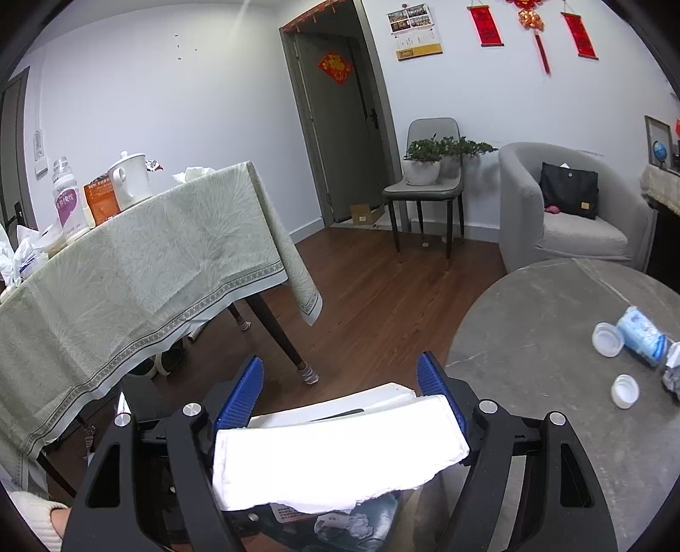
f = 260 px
range delta the spot at pixel (287,74) minus the white torn carton at (336,459) (metres): 1.6
camera range to the grey round table at (531,323) (metres): 0.2
camera range to the spot at pixel (293,189) (metres): 2.1
measured depth of the spot at pixel (385,171) (metres): 2.6
